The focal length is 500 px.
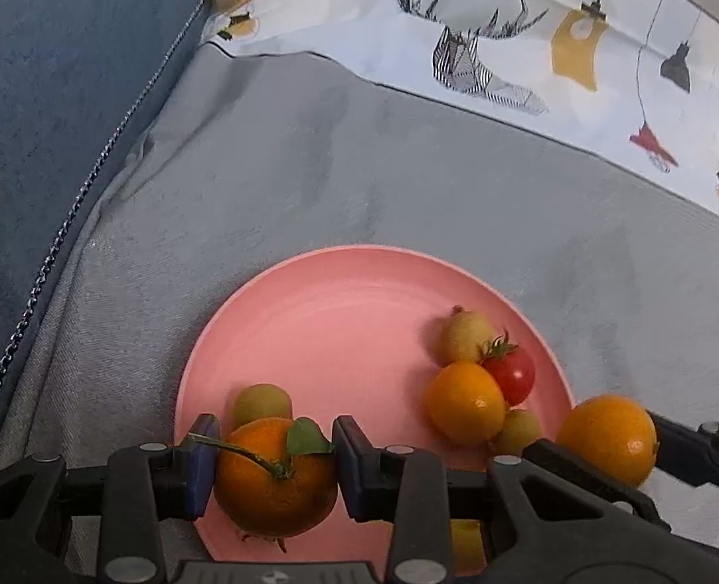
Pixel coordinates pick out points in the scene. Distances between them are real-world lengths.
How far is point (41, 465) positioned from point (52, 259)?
6.20 inches

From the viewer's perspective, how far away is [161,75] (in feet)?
1.023

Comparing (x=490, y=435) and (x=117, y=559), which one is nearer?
(x=117, y=559)

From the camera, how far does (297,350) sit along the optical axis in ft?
0.773

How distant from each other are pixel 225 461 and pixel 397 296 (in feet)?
0.517

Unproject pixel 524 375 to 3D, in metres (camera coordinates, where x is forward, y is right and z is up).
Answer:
(0.242, 0.086, -0.042)

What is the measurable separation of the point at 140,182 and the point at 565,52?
0.489 meters

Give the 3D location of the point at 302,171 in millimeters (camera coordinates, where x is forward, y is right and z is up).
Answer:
(313, -36, 78)

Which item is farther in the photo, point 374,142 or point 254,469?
point 374,142

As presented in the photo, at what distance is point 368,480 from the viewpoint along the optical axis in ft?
0.339

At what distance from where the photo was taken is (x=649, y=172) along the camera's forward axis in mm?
445

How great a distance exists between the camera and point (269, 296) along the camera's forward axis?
23.7 cm

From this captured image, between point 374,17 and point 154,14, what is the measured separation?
0.256 meters

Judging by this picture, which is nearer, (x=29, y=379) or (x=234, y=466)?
(x=234, y=466)

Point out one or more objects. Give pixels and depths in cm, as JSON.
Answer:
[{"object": "small greenish fruit", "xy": [261, 404], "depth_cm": 20.1}, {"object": "cherry tomato", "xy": [512, 371], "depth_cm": 24.0}, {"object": "pink plate", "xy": [324, 314], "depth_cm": 25.0}, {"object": "blue armrest", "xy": [26, 29], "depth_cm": 15.7}, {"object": "grey sofa cover", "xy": [358, 162], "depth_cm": 33.4}]

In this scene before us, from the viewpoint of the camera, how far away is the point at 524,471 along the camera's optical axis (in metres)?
0.095

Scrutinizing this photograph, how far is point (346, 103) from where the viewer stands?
1.202 ft

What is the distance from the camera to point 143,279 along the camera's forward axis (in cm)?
22.9
